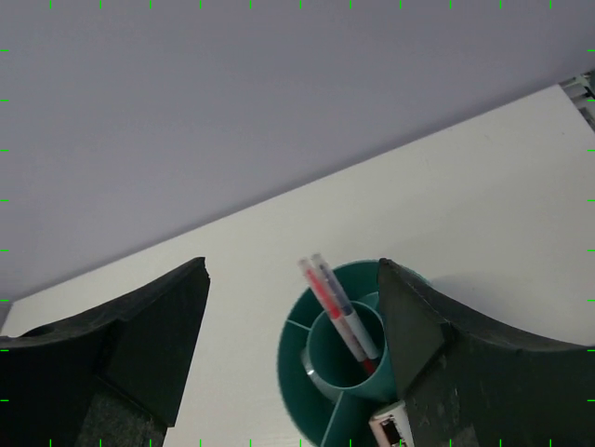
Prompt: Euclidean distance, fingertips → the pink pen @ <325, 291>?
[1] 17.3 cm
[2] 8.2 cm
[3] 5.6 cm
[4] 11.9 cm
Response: [4] 11.9 cm

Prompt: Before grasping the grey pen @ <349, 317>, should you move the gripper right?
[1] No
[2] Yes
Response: [2] Yes

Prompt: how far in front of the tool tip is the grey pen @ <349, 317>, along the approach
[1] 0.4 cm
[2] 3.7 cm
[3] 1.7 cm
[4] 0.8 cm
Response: [2] 3.7 cm

